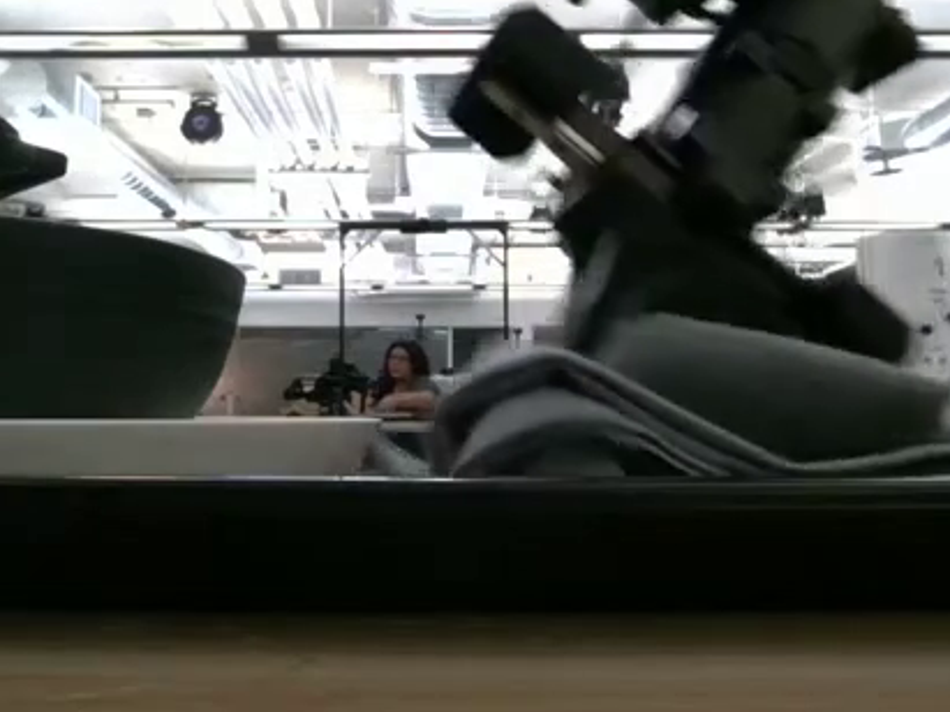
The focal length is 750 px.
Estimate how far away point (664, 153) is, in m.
0.255
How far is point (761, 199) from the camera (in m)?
0.259
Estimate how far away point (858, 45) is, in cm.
28.5
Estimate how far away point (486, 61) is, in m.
0.250
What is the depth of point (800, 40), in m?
0.273
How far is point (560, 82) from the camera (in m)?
0.242
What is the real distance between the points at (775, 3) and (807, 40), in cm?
2.0
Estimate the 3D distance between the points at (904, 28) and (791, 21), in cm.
6.2
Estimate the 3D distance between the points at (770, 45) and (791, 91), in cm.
1.8
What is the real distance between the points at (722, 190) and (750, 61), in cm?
4.6
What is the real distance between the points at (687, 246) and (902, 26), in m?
0.131
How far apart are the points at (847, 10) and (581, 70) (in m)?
0.116
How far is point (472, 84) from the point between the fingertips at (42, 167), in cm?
23.1
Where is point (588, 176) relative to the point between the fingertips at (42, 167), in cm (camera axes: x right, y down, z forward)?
24.8, 2.5, -9.8
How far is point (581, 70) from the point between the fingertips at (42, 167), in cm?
27.1
